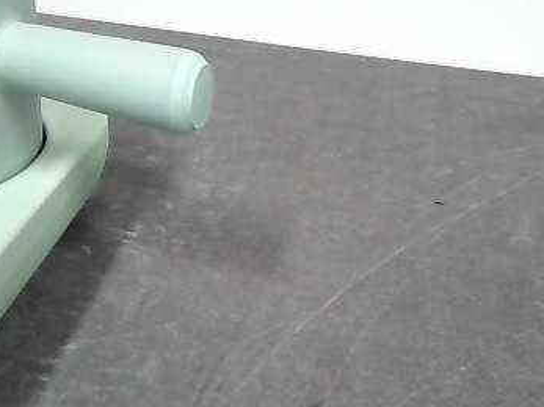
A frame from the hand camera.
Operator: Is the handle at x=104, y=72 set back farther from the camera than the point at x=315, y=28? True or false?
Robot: false
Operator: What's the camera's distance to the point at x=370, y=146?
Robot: 52.4 centimeters
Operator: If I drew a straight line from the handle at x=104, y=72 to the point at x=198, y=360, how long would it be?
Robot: 12.5 centimeters
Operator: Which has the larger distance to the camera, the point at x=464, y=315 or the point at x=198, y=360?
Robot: the point at x=464, y=315
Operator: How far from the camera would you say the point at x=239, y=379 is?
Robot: 29.6 centimeters
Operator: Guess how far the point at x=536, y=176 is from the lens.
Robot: 50.3 centimeters
